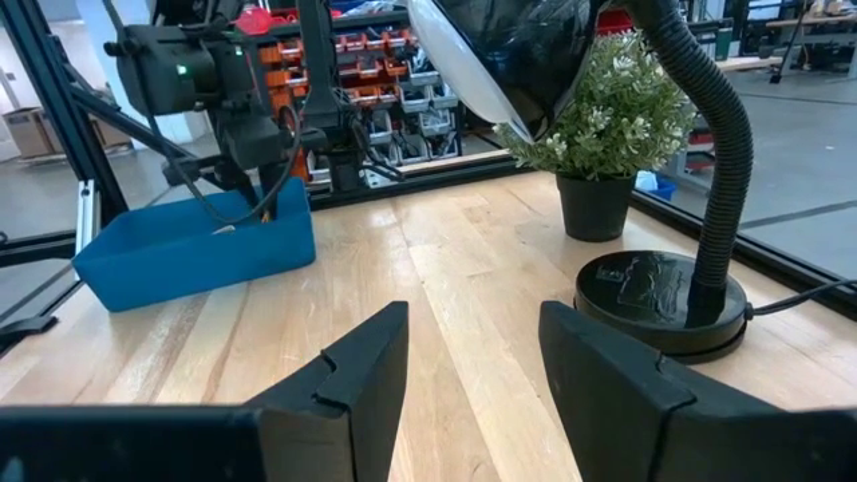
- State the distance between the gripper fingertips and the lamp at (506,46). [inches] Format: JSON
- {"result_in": 6.4}
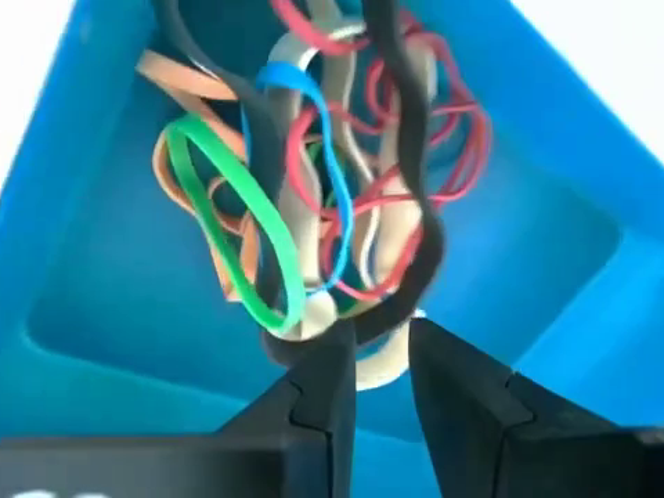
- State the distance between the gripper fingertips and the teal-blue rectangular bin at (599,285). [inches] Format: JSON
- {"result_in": 7.1}
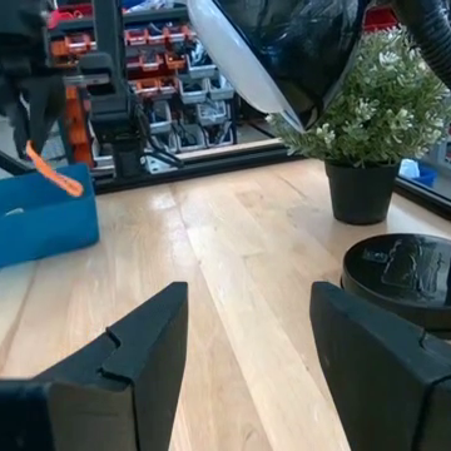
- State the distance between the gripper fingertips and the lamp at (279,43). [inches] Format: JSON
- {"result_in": 6.4}
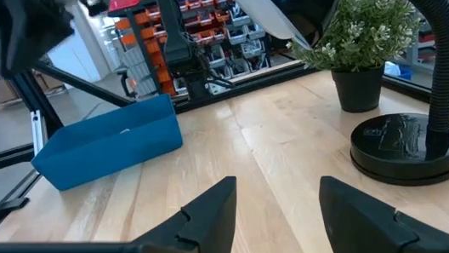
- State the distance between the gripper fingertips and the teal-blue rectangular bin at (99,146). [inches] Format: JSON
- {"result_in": 17.5}
